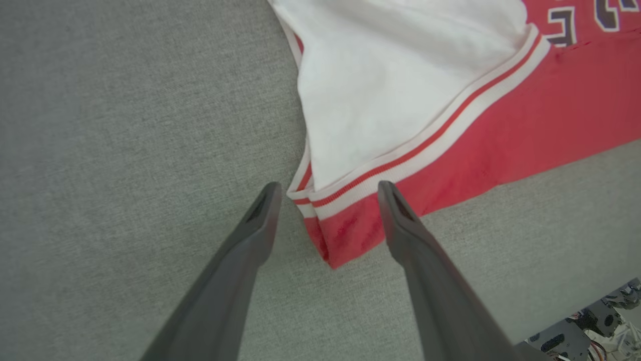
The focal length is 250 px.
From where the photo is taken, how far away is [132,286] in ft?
0.441

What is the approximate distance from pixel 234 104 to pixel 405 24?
9.9 cm

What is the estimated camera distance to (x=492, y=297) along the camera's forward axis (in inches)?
6.80

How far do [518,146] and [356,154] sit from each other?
105 millimetres

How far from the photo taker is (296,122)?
136 mm

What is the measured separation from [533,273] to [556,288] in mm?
35

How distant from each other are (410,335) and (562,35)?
22.4 centimetres

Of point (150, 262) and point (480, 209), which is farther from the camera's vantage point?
point (480, 209)

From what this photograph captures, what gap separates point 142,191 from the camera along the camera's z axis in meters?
0.130

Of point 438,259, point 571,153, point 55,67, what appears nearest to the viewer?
point 438,259

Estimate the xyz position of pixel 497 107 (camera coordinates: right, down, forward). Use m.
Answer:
(0.104, -0.038, 0.142)

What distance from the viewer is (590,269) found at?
18.8cm

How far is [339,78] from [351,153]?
0.133 ft

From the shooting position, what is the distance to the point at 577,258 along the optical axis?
181mm

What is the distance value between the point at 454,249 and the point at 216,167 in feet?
0.519

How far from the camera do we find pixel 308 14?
0.417 feet

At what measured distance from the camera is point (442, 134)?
0.136 metres

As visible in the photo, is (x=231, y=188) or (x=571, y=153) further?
(x=571, y=153)

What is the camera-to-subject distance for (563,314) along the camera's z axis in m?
0.195

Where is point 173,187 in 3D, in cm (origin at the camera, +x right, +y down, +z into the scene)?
(-8.0, 0.8, 13.1)

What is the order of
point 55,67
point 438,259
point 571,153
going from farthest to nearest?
point 571,153 > point 55,67 > point 438,259

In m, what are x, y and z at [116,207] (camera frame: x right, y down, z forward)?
(-0.111, 0.020, 0.129)

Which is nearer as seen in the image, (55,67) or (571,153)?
(55,67)
